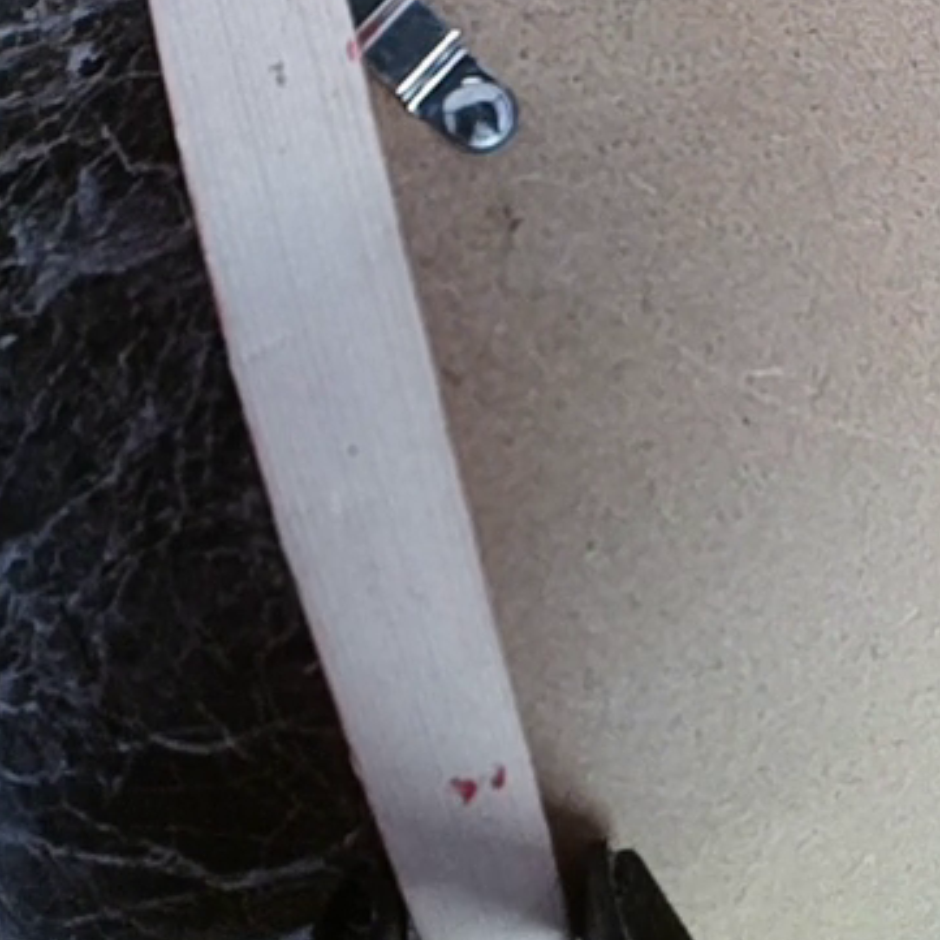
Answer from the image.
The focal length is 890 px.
Which way is the metal clip near (425, 63) from the hand, and how far along each of the hand's axes?
Options: left: 8 mm; down: 85 mm; forward: 29 mm | left: 8 mm; up: 85 mm; forward: 29 mm
-> left: 8 mm; up: 85 mm; forward: 29 mm
